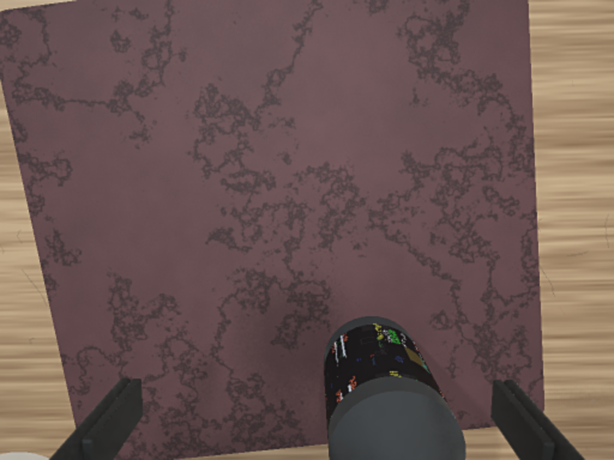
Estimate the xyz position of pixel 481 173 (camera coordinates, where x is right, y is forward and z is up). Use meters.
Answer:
(0.108, 0.285, 0.035)

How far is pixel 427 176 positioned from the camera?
0.28 metres

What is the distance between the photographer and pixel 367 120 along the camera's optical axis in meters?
0.28

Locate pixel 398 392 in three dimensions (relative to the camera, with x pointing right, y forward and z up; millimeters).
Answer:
(41, 204, -72)

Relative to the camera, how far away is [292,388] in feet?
1.01

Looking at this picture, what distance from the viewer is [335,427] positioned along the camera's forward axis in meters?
0.21

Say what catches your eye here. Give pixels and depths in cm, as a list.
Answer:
- bottle (385, 398): 20.3 cm

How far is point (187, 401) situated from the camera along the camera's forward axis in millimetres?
311

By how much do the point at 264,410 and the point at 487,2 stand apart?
292mm

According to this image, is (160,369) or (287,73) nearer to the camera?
(287,73)

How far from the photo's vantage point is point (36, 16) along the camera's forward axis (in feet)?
0.90

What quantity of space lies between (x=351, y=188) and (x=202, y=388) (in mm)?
167

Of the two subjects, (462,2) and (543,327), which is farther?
(543,327)

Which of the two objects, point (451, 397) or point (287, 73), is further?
point (451, 397)

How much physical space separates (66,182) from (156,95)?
0.08 metres

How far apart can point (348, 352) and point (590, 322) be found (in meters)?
0.17

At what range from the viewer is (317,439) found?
315 mm

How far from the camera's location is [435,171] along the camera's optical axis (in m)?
0.28
